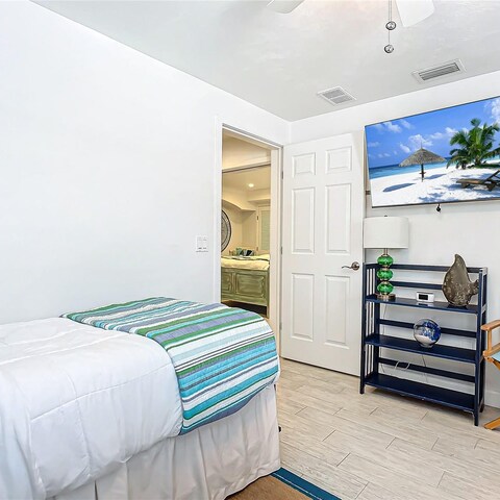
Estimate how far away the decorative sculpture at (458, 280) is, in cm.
257.4
